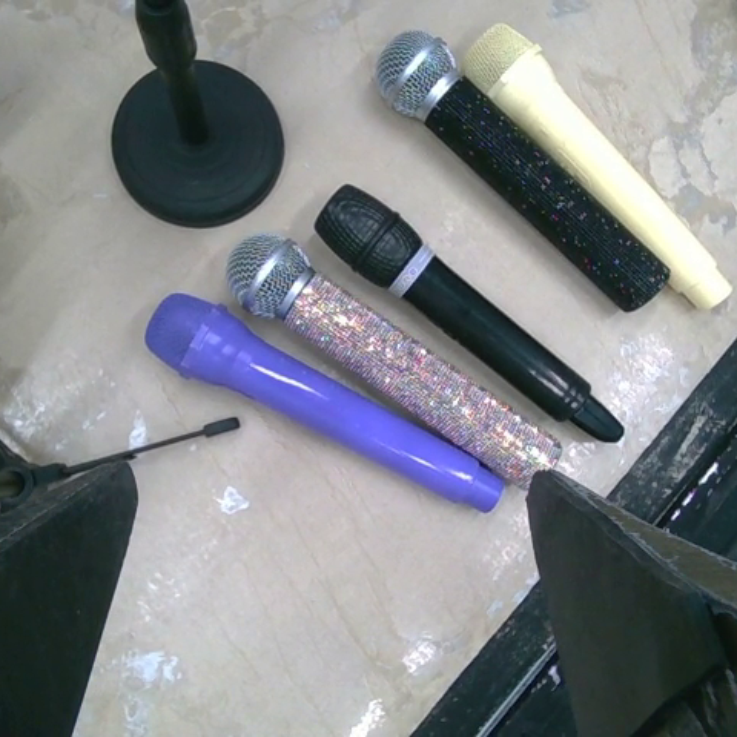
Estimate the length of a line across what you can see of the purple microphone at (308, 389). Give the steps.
Physical size: about 22.9 cm
Edge pixels: (153, 317), (501, 479)
Size in the image = sqrt((501 - 153)^2 + (479 - 317)^2) = 384 px
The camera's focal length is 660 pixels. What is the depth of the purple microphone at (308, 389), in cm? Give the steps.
Depth = focal length * physical size / size in the image = 660 * 22.9 / 384 = 39.4 cm
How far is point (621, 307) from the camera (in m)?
0.451
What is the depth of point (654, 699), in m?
0.085
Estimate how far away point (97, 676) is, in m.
0.396
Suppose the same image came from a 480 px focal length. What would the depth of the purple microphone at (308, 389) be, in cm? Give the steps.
Depth = focal length * physical size / size in the image = 480 * 22.9 / 384 = 28.6 cm
